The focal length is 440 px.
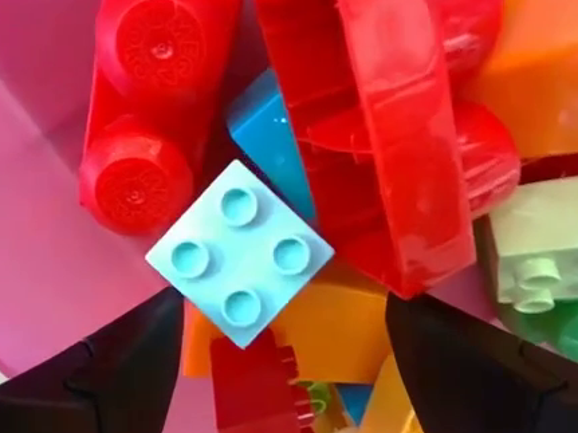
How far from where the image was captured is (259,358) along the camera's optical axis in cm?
11.8

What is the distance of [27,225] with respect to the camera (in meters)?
0.133

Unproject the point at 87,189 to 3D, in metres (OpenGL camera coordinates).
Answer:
(-0.046, 0.006, -0.095)

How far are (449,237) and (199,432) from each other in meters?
0.151

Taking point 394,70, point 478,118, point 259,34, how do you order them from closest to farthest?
point 394,70
point 478,118
point 259,34

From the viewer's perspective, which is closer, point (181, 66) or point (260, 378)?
point (181, 66)

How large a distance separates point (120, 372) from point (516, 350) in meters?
0.063

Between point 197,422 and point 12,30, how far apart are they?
16.2 cm

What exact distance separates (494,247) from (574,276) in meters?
0.021

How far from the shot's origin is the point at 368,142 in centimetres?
7.9

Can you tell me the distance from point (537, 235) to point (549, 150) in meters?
0.021

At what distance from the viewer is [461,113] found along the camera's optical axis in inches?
3.72

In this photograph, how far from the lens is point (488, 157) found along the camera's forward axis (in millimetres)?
92

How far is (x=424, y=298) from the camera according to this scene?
0.319 ft

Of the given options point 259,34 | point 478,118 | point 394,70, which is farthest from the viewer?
point 259,34

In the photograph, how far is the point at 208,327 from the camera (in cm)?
12.3

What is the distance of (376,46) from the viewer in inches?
2.81

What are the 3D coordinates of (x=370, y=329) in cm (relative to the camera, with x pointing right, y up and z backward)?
(2.5, -3.5, -13.7)

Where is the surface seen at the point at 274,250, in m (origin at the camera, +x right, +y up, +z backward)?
(-0.004, -0.008, -0.097)

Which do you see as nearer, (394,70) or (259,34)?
(394,70)

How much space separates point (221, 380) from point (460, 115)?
0.085 meters

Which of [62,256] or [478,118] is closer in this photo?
[478,118]

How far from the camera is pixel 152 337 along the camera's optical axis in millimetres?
78
